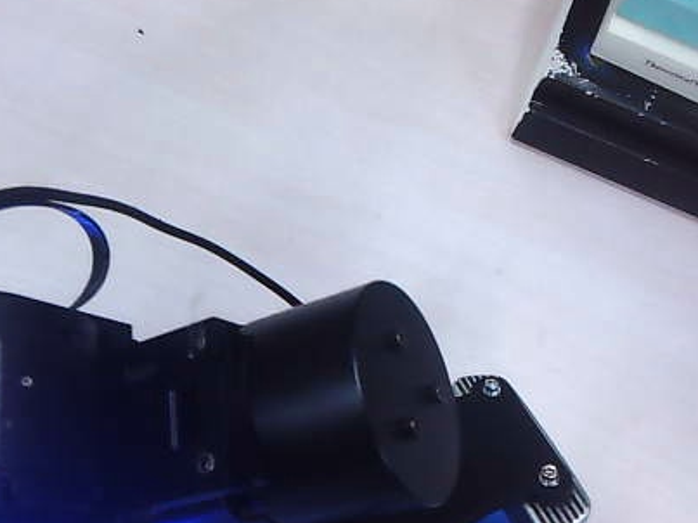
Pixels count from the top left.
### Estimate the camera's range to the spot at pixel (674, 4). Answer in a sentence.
The distance between the lens and the spot at pixel (674, 4) is 411 millimetres.

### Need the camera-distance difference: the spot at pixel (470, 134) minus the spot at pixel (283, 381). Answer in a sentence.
The range offset of the spot at pixel (470, 134) beyond the spot at pixel (283, 381) is 278 millimetres.

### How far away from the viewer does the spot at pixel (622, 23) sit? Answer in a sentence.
In camera coordinates, the spot at pixel (622, 23) has a depth of 427 millimetres.

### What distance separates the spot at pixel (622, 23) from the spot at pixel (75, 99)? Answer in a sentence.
The segment joining the spot at pixel (622, 23) and the spot at pixel (75, 99) has a length of 302 millimetres.

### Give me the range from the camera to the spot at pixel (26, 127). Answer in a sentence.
The distance from the camera to the spot at pixel (26, 127) is 433 millimetres.

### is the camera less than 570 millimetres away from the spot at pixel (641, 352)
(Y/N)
Y.

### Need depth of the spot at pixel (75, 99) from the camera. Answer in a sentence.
The depth of the spot at pixel (75, 99) is 444 millimetres.

